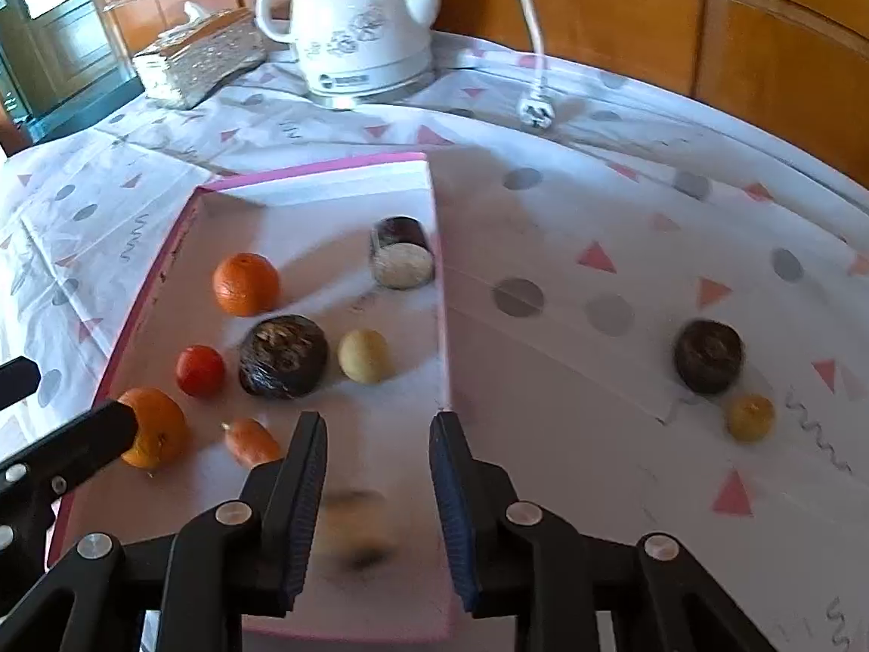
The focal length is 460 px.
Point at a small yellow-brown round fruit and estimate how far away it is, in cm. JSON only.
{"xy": [363, 355], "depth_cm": 21.8}
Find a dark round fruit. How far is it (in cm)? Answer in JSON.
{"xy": [708, 352], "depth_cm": 19.1}
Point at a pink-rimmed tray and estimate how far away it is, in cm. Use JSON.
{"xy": [309, 218], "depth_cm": 32.9}
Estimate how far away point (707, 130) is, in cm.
32.4
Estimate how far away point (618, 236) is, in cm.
27.5
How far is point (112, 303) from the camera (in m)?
0.311
